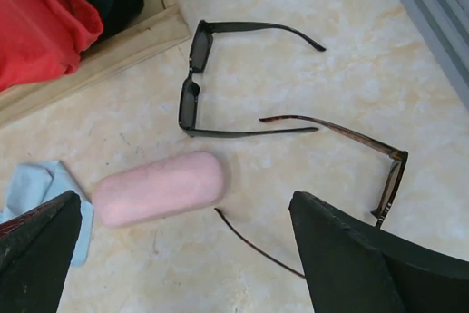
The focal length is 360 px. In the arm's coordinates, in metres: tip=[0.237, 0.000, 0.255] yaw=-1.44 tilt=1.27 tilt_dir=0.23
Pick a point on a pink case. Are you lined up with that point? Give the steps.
Pink case: pixel (183, 182)
Going straight down, the gripper lands at: (264, 253)
Offset right in the picture ≈ -0.076 m
Offset up in the picture ≈ 0.072 m
Picture right, in the arm's axes = (cos(yaw), sin(yaw)) = (cos(-1.44), sin(-1.44)) = (0.130, -0.991)
Picture up, in the arm's axes = (-sin(yaw), cos(yaw)) = (0.991, 0.130)
Move = offset right · picture right + offset up · picture up = -0.076 · (0.130, -0.991) + 0.072 · (0.991, 0.130) = (0.061, 0.085) m
Goal = tip + move = (0.237, 0.000) + (0.061, 0.085) = (0.298, 0.085) m
Distance to move = √(0.061² + 0.085²) = 0.105 m
Lined up (within 0.02 m)? 0.105 ≥ 0.02, so no
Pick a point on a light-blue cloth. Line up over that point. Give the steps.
Light-blue cloth: pixel (40, 181)
Going straight down, the gripper lands at: (264, 253)
Offset right in the picture ≈ -0.291 m
Offset up in the picture ≈ 0.098 m
Picture right, in the arm's axes = (cos(yaw), sin(yaw)) = (cos(-1.44), sin(-1.44)) = (0.130, -0.991)
Picture up, in the arm's axes = (-sin(yaw), cos(yaw)) = (0.991, 0.130)
Move = offset right · picture right + offset up · picture up = -0.291 · (0.130, -0.991) + 0.098 · (0.991, 0.130) = (0.059, 0.301) m
Goal = tip + move = (0.237, 0.000) + (0.059, 0.301) = (0.296, 0.301) m
Distance to move = √(0.059² + 0.301²) = 0.307 m
Already lined up (within 0.02 m)? 0.307 ≥ 0.02, so no
